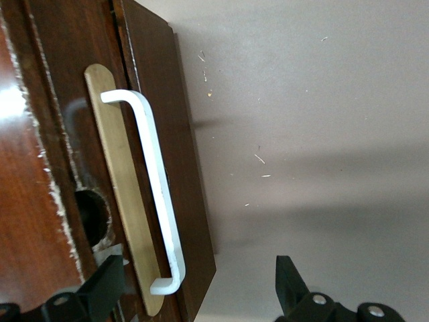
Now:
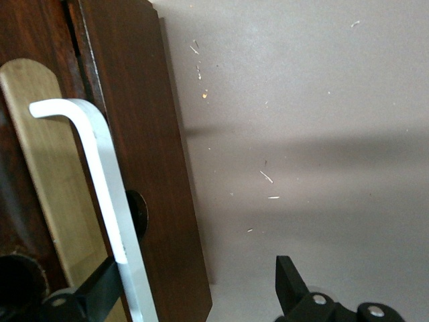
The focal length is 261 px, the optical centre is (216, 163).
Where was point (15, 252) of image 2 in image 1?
[94, 189]
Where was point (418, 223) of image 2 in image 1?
[378, 192]
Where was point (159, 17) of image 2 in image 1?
[174, 32]
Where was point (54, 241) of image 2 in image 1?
[114, 187]
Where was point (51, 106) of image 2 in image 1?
[116, 95]
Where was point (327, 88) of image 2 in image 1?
[305, 87]
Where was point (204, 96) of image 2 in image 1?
[209, 94]
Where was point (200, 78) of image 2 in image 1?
[205, 80]
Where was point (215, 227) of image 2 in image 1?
[218, 203]
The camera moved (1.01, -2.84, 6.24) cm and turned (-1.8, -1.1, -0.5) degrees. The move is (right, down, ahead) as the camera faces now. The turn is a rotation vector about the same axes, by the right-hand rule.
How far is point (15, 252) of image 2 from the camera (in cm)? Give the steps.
Match in image 1: (94, 189)
Lens distortion: small
With the camera's turn undone = (94, 189) rotated by (1.8, 1.1, 0.5) degrees = (100, 180)
Shift in x = 100 - 15 = 85 px
Pixels from centre = 100 - 216 = -116 px
Depth = (focal length * move right - pixels from centre * move ahead) / shift = (261 * 1.01 - (-116) * 6.24) / 85 = (263.61 - (-723.84)) / 85 = 987.45 / 85 = 11.6 cm
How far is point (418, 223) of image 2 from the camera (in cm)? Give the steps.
Match in image 1: (378, 192)
Lens distortion: small
With the camera's turn undone = (378, 192) rotated by (1.8, 1.1, 0.5) degrees = (384, 185)
Shift in y = 185 - 223 = -38 px
Pixels from centre = 185 - 163 = 22 px
Depth = (focal length * move down - pixels from centre * move ahead) / shift = (261 * (-2.84) - 22 * 6.24) / (-38) = (-741.24 - 137.28) / (-38) = -878.52 / (-38) = 23.1 cm
